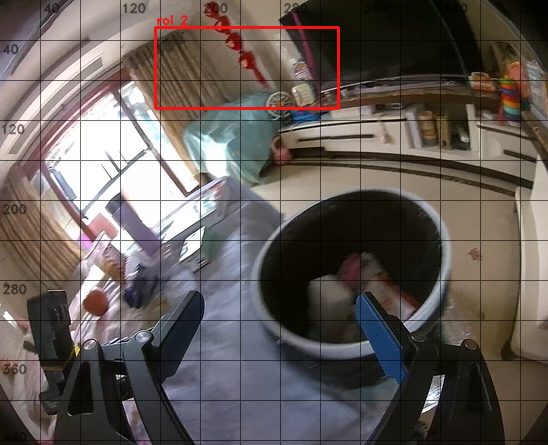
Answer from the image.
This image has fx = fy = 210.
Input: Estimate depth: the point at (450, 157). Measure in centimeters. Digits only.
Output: 74.7
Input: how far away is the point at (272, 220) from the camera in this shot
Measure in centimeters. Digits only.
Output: 43.1
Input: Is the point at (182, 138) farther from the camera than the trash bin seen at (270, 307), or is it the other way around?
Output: point at (182, 138)
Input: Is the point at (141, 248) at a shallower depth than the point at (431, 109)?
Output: Yes
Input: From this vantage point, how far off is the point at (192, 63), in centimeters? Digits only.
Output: 171.7
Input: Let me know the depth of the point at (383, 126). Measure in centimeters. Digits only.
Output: 95.6
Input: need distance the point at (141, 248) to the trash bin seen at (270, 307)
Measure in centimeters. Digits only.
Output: 45.5
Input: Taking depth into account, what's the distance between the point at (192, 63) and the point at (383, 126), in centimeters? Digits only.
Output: 226.3
